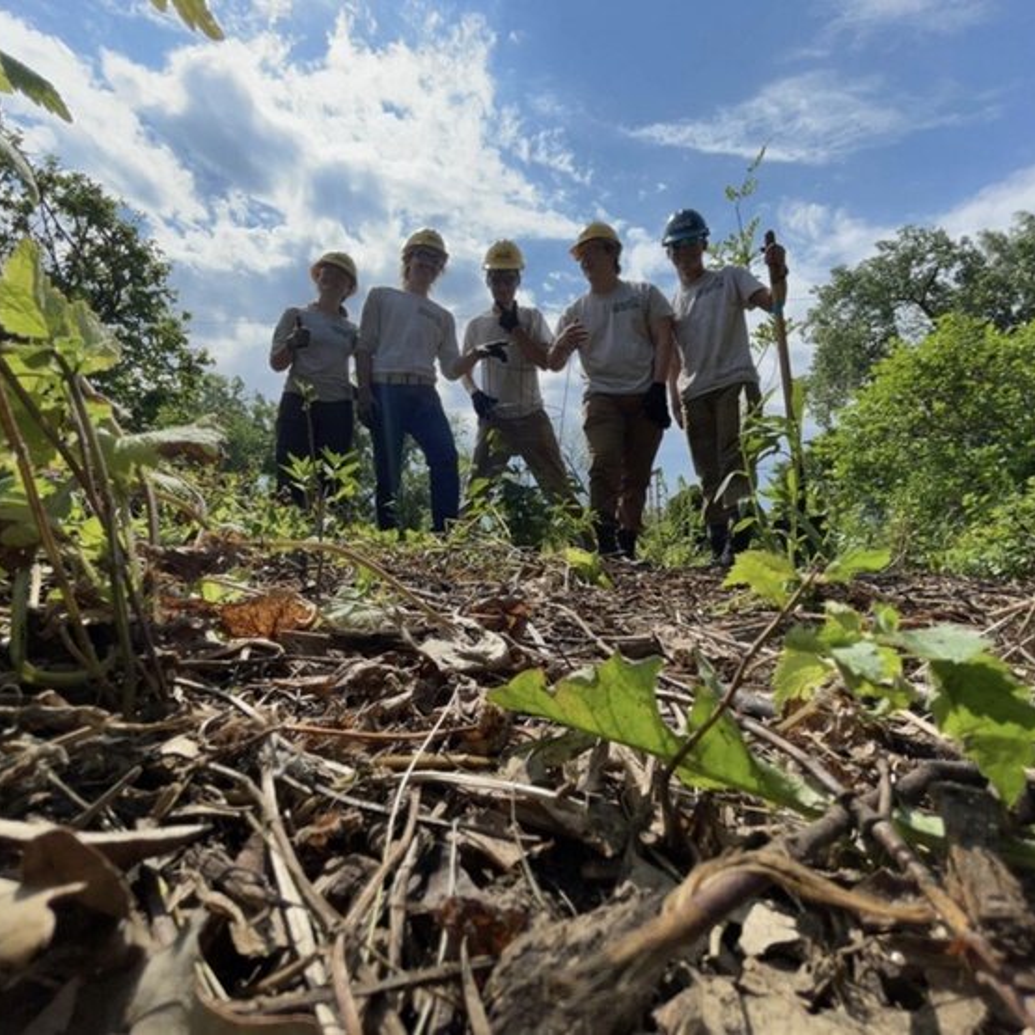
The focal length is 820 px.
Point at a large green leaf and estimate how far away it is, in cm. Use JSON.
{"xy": [991, 720], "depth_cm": 33.5}
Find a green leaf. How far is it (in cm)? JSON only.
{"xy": [646, 730], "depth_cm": 36.4}
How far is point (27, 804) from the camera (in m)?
0.352
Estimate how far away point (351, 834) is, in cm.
36.7
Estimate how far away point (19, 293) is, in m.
0.390
